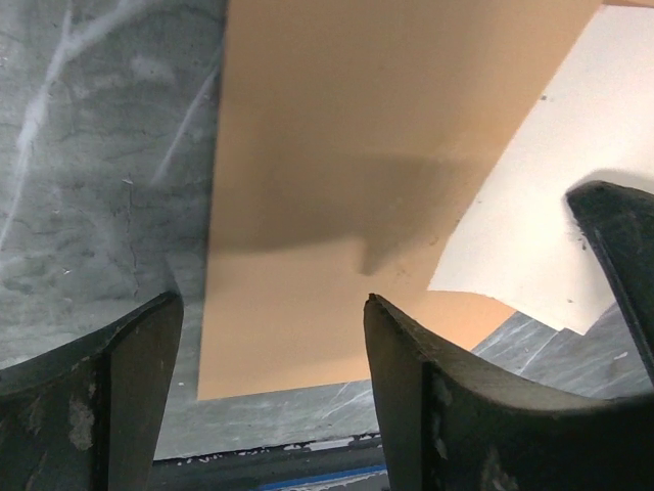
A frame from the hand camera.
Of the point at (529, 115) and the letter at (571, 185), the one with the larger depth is the letter at (571, 185).
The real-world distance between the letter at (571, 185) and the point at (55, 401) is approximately 163 millimetres.
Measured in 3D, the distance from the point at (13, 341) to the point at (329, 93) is 129 millimetres.
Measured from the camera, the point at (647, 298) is 154 millimetres away.
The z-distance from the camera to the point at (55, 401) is 66 millimetres.
